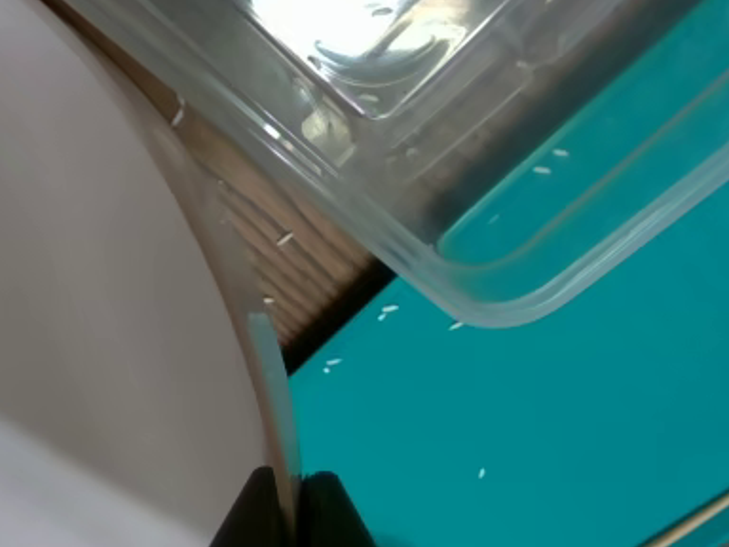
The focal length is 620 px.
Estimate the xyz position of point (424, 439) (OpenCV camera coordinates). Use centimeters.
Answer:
(2.8, 7.9, 29.6)

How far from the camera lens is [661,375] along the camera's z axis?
315 millimetres

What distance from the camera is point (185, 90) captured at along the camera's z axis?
0.190 metres

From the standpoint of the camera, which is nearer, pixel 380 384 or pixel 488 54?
pixel 488 54

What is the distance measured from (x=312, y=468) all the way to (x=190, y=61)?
0.188m

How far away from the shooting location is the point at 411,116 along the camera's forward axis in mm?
213

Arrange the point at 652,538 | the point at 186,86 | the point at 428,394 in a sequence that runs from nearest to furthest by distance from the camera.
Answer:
the point at 186,86
the point at 428,394
the point at 652,538

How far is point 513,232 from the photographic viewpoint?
0.812 feet

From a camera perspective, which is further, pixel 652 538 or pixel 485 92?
pixel 652 538

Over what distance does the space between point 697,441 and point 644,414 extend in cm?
4.8

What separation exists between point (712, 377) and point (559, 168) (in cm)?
16.2

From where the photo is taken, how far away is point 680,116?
5.39 inches

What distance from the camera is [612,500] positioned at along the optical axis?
36.1cm

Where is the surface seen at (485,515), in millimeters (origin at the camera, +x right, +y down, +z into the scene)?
(64, 130, 339)

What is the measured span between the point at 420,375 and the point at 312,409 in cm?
5.0

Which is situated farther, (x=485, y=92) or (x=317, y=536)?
(x=485, y=92)

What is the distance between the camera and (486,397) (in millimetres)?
292

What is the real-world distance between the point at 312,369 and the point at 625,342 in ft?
0.483

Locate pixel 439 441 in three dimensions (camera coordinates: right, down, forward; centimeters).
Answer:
(3.5, 8.0, 29.9)

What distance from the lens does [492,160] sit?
0.229 m

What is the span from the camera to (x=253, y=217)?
0.218 metres

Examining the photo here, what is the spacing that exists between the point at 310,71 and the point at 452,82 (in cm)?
4.9

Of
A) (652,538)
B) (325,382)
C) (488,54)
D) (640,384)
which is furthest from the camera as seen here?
(652,538)
